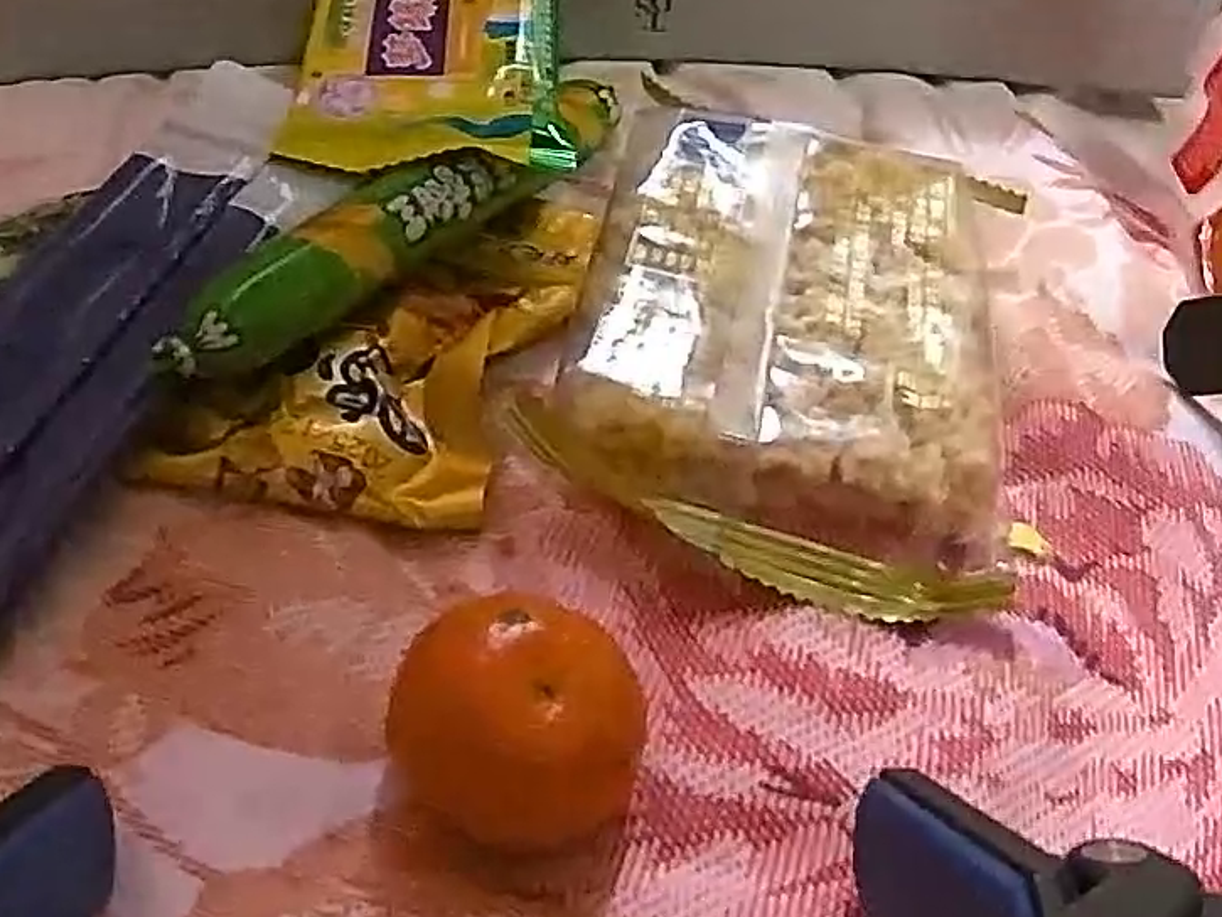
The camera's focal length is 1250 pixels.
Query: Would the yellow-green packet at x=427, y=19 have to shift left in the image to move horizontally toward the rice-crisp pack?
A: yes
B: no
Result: B
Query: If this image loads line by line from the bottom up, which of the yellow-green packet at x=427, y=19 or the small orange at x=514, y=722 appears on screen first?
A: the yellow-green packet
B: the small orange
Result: B
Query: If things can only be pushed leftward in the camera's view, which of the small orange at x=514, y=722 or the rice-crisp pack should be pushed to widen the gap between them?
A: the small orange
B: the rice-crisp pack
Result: A
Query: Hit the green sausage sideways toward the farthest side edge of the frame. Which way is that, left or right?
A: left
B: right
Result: B
